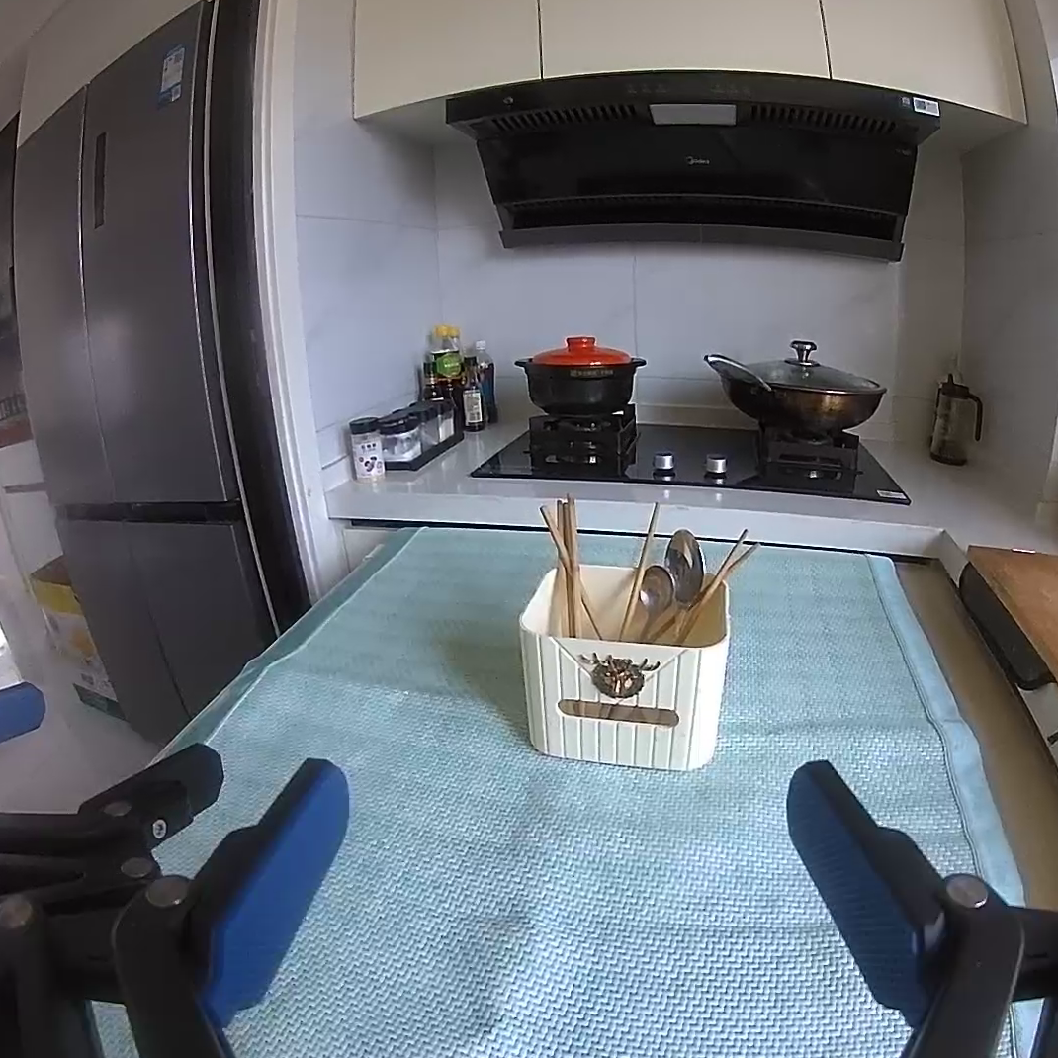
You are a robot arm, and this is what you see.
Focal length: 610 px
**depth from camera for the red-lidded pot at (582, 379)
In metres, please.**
1.075 metres

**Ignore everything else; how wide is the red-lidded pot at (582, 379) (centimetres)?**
20.5 centimetres

